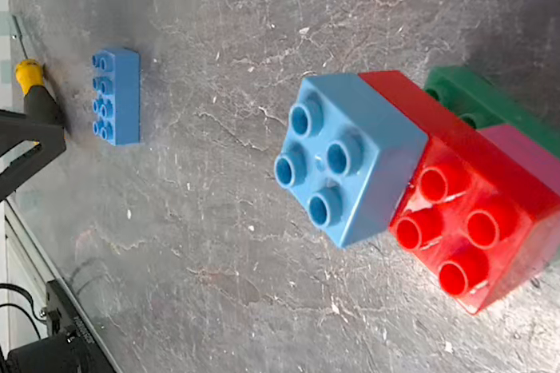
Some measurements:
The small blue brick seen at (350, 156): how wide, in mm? 38
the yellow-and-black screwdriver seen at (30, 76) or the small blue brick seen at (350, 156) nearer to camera small blue brick
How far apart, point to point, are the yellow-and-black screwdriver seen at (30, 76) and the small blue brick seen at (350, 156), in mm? 522
